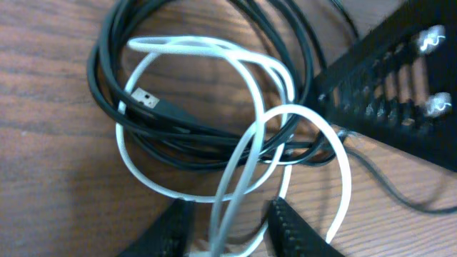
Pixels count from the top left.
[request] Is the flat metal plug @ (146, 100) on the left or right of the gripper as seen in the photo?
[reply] Left
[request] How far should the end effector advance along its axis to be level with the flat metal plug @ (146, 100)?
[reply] 4.2 centimeters
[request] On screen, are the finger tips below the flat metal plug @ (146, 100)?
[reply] Yes
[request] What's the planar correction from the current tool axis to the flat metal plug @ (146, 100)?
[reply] Left by 4.2 centimeters; up by 3.3 centimeters
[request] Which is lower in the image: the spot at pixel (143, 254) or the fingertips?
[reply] The spot at pixel (143, 254)
